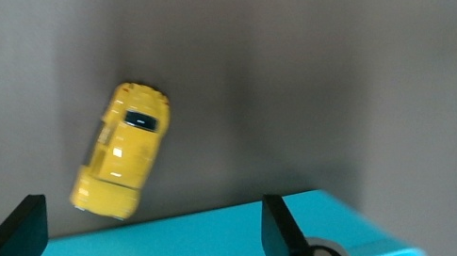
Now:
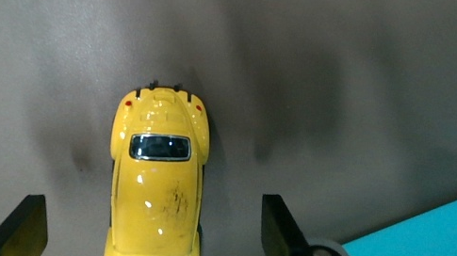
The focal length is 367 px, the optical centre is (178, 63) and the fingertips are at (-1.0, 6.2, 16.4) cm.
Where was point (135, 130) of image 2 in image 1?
[128, 106]
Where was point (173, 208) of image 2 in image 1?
[140, 157]
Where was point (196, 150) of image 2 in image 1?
[160, 127]
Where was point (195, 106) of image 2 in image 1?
[165, 102]
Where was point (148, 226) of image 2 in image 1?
[122, 165]
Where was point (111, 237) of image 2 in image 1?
[87, 170]
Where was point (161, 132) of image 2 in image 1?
[143, 112]
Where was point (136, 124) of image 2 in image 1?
[129, 103]
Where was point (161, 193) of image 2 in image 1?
[136, 147]
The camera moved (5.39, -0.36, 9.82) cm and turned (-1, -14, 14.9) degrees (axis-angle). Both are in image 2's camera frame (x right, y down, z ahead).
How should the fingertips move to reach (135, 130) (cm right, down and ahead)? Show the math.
Same point in image 1: (128, 106)
Lens distortion: small
Corrected for the turn = (128, 106) rotated by (1, 14, -14.9) degrees = (229, 99)
Parallax in x = 229 - 135 = 94 px
Pixels from centre = 229 - 178 = 51 px
Depth = (focal length * move right - pixels from centre * move ahead) / parallax = (367 * 5.39 - 51 * 9.82) / 94 = (1978.13 - 500.82) / 94 = 1477.31 / 94 = 15.7 cm
Right of the camera = (x - centre x) * depth / focal length = (135 - 178) * 15.7 / 367 = -1.8 cm
Down from the camera = (y - centre y) * depth / focal length = (130 - 63) * 15.7 / 367 = 2.9 cm
Offset = (right, down, depth) - fingertips = (-1.8, 2.9, 15.7) - (-1.0, 6.2, 16.4) = (-0.8, -3.3, -0.7) cm
Would the fingertips close on that exact spot? no
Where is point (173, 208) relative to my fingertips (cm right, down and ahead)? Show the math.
Same point in image 1: (140, 157)
Lens distortion: small
Corrected for the turn = (140, 157) rotated by (1, 14, -14.9) degrees = (254, 146)
Parallax in x = 254 - 173 = 81 px
Pixels from centre = 254 - 178 = 76 px
Depth = (focal length * move right - pixels from centre * move ahead) / parallax = (367 * 5.39 - 76 * 9.82) / 81 = (1978.13 - 746.32) / 81 = 1231.81 / 81 = 15.2 cm
Right of the camera = (x - centre x) * depth / focal length = (173 - 178) * 15.2 / 367 = -0.2 cm
Down from the camera = (y - centre y) * depth / focal length = (208 - 63) * 15.2 / 367 = 6.0 cm
Offset = (right, down, depth) - fingertips = (-0.2, 6.0, 15.2) - (-1.0, 6.2, 16.4) = (0.8, -0.2, -1.2) cm
Would the fingertips close on that exact spot? yes
